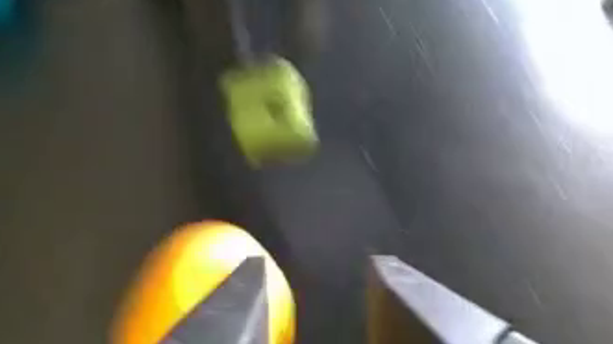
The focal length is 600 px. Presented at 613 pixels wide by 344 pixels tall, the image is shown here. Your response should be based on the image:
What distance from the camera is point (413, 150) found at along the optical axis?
331 mm

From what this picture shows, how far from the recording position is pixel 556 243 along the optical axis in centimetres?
29.5

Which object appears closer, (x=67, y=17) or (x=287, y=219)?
(x=287, y=219)

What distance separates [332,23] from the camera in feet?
1.33

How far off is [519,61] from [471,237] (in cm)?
15.0

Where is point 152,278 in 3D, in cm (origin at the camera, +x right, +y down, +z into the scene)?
(-5.5, 3.8, 21.1)

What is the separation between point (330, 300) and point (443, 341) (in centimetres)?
19.7

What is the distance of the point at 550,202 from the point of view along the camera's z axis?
1.022ft

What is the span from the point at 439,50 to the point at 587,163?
116 millimetres

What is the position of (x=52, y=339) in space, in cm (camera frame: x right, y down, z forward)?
(-10.7, 7.1, 24.5)

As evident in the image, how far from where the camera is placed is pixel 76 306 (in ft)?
0.84

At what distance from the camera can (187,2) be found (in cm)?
19.0

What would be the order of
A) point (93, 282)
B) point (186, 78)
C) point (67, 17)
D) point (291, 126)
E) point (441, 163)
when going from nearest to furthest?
1. point (291, 126)
2. point (93, 282)
3. point (441, 163)
4. point (186, 78)
5. point (67, 17)

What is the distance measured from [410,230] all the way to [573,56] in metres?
0.19

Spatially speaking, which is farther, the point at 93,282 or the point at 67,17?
the point at 67,17

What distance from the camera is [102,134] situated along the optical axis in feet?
1.07

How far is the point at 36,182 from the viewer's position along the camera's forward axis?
301 mm

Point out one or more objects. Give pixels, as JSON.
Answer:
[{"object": "lemon", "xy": [178, 298]}]
